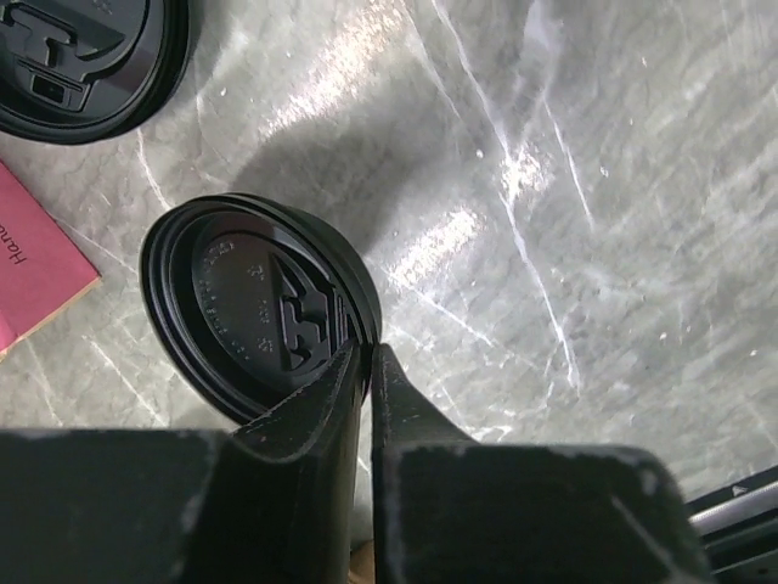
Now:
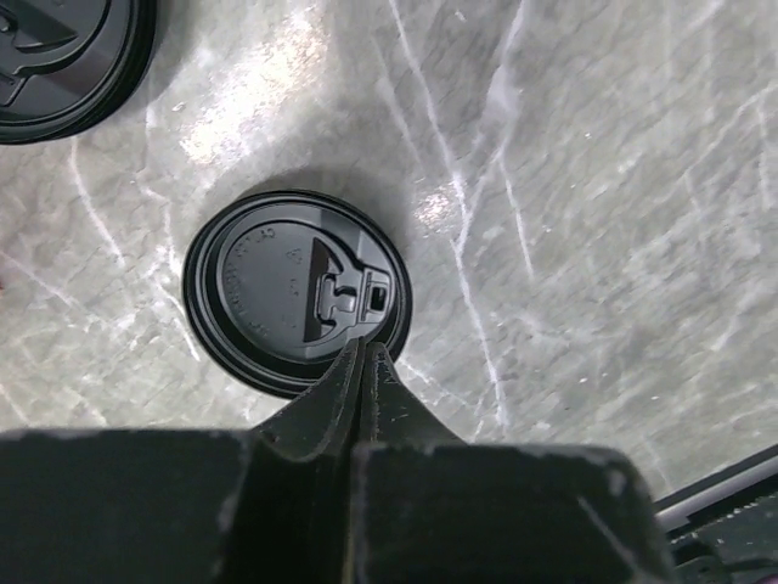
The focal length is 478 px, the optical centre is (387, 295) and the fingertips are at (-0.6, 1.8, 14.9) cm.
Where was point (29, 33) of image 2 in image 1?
[86, 42]
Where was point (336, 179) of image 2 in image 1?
[376, 144]
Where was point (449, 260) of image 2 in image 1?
[500, 216]
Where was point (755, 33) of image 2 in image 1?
out of view
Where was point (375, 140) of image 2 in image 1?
[410, 99]
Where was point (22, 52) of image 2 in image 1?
[84, 61]
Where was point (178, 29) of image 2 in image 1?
[213, 17]
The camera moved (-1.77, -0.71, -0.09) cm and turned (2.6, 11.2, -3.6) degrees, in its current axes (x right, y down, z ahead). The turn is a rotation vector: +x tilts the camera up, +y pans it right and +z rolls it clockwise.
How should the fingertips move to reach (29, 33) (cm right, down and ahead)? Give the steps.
Same point in image 1: (86, 42)
Lens distortion: small
Without the rotation = (86, 42) rotated by (-2.6, -11.2, 3.6) degrees = (-35, 9)
Parallax in x = -35 - 29 = -64 px
Pixels from centre = -35 - 387 = -422 px
Depth = (focal length × move right - pixels from centre × move ahead) / parallax = (478 × (-1.77) - (-422) × (-0.09)) / (-64) = (-846.06 - 37.98) / (-64) = -884.04 / (-64) = 13.8 cm
Right of the camera ≈ -10.5 cm
Down from the camera ≈ -7.6 cm
Offset = (right, down, depth) - fingertips = (-10.5, -7.6, 13.8) - (-0.6, 1.8, 14.9) = (-9.9, -9.4, -1.1) cm
Between the fingers? no
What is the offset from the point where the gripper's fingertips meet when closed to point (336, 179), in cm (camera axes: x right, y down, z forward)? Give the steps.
Same point in image 1: (376, 144)
Lens distortion: small
Without the rotation = (376, 144) rotated by (-2.6, -11.2, 3.6) degrees = (291, 161)
Parallax in x = 291 - 336 = -45 px
Pixels from centre = 291 - 387 = -96 px
Depth = (focal length × move right - pixels from centre × move ahead) / parallax = (478 × (-1.77) - (-96) × (-0.09)) / (-45) = (-846.06 - 8.64) / (-45) = -854.7 / (-45) = 19.0 cm
Right of the camera = (x - centre x) × depth / focal length = (336 - 387) × 19.0 / 478 = -2.0 cm
Down from the camera = (y - centre y) × depth / focal length = (179 - 295) × 19.0 / 478 = -4.6 cm
Offset = (right, down, depth) - fingertips = (-2.0, -4.6, 19.0) - (-0.6, 1.8, 14.9) = (-1.4, -6.4, 4.1) cm
Between the fingers? no
